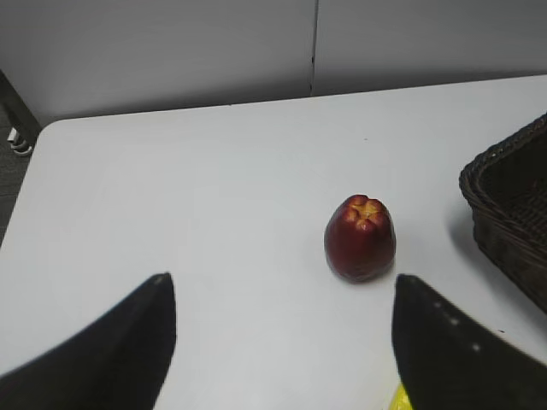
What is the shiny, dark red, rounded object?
A red apple
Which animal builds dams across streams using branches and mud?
The beaver
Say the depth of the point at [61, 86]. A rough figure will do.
0.55m
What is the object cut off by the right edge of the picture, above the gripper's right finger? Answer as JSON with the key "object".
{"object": "dark woven basket"}
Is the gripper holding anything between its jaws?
No, the jaws are open with nothing gripped between them.
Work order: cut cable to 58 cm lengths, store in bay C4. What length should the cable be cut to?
58 cm
